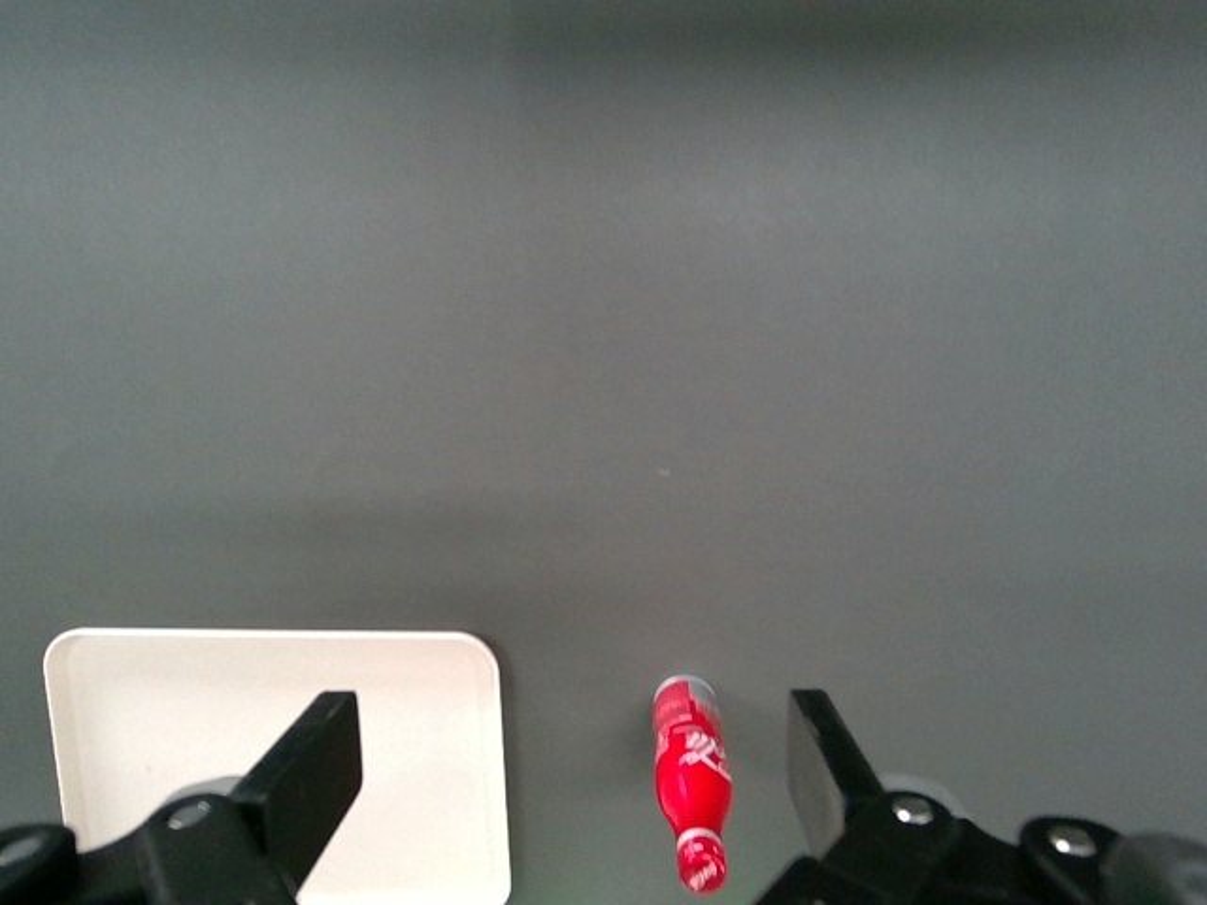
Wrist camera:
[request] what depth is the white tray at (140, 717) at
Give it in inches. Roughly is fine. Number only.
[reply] 24
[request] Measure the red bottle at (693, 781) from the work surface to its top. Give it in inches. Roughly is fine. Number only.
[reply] 7
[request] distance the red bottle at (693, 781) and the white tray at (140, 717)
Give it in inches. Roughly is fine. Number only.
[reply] 19
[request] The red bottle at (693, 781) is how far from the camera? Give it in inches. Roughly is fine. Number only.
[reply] 19
